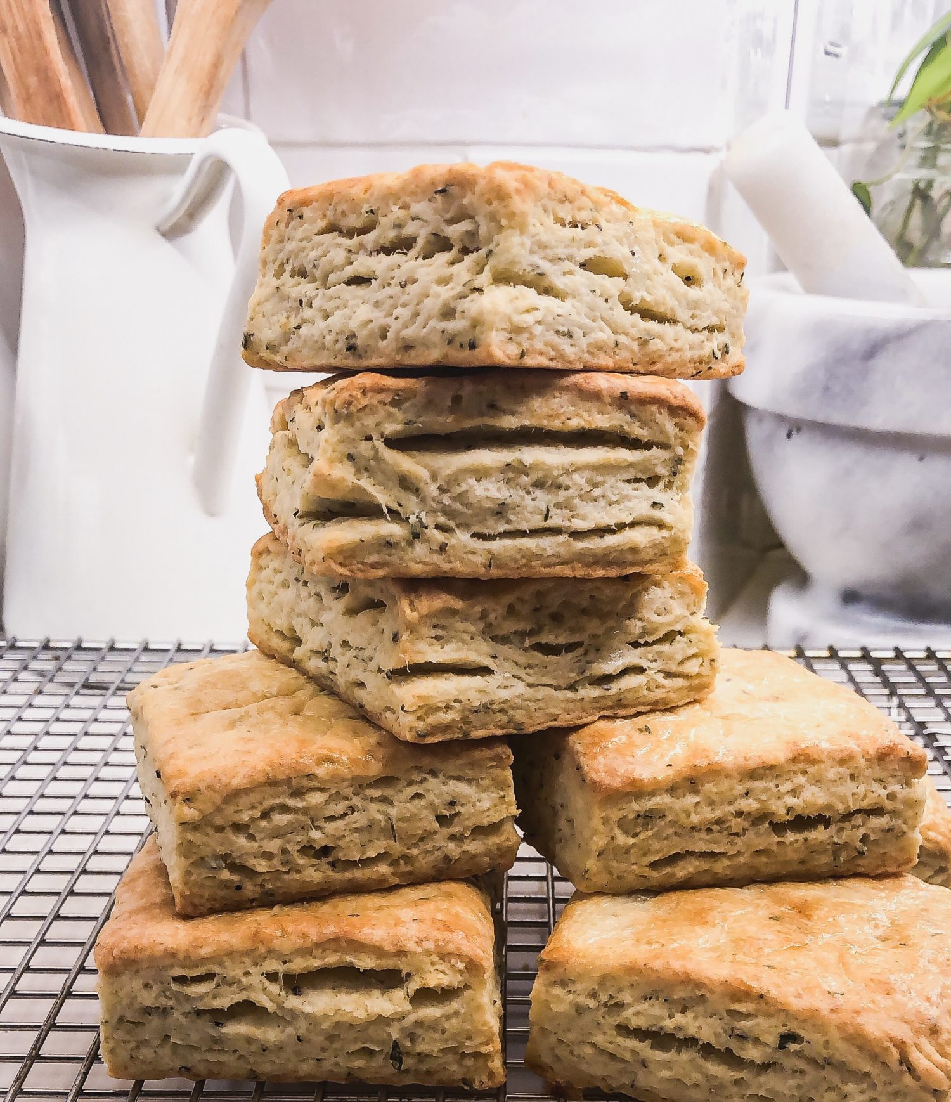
> Report the point-to-point distance between the spot at (573,369) and the square biscuit at (491,277).
Roughly 2.6 cm.
> depth from camera for the square biscuit at (491,277)
Roughly 27.3 cm.
> Is the spot at (118,179) less than 19 cm out from the lens? (yes/no)
No.
> Guess how far the spot at (573,369) is from the lens.
Roughly 28.8 cm.
> How far off is the spot at (365,602) from whoever took this picture?
Roughly 31.0 cm.
> Camera distance of the spot at (54,185)?
Roughly 40.0 cm.
